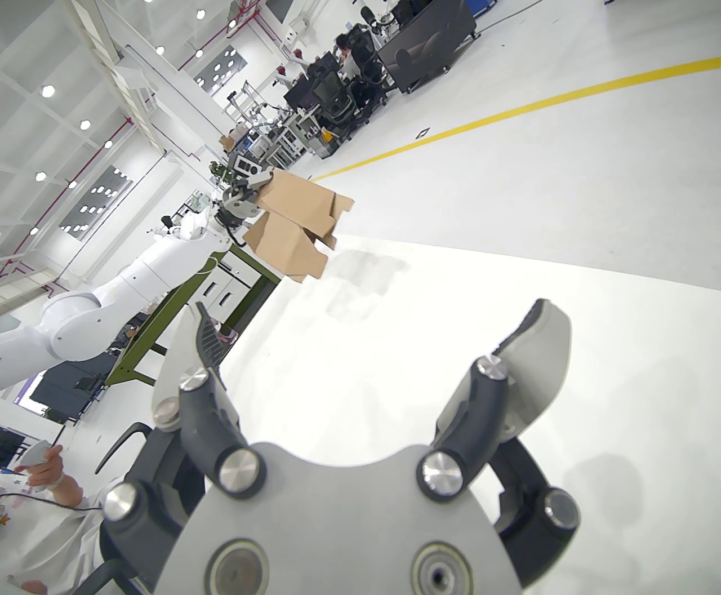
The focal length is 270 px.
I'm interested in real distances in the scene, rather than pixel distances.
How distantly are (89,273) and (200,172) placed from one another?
2.62 m

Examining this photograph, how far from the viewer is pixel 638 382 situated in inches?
7.33

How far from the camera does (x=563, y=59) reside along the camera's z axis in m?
1.67

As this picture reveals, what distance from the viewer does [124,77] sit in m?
3.42

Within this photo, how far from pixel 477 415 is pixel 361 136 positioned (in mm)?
4103

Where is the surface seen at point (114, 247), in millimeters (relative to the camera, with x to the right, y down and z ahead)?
(-4282, -594, 4404)

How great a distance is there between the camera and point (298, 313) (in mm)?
615

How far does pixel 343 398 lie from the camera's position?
0.38m

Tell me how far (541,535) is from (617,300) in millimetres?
261

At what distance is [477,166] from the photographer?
63.48 inches

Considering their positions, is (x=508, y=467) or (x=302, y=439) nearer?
(x=508, y=467)

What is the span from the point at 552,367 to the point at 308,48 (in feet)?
22.81

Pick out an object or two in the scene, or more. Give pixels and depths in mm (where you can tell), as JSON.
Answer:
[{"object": "dark green stand", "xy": [167, 319]}, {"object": "carton", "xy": [299, 221], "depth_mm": 445}]

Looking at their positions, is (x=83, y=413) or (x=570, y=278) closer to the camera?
(x=570, y=278)

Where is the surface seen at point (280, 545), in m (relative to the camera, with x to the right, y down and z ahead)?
(-0.015, 0.050, 0.046)

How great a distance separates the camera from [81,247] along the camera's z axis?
4.20m

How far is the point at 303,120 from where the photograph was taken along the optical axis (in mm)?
3543
